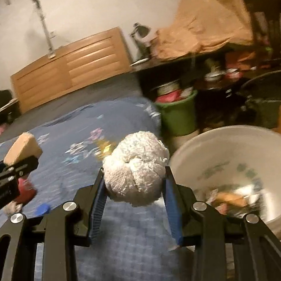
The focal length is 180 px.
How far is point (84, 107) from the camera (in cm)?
99.3
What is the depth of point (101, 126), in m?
0.676
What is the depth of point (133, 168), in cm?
10.2
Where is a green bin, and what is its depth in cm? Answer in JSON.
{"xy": [177, 113], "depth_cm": 134.8}
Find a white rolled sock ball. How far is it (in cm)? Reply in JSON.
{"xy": [136, 170], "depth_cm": 10.1}
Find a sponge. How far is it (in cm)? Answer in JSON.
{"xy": [23, 150], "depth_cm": 18.6}
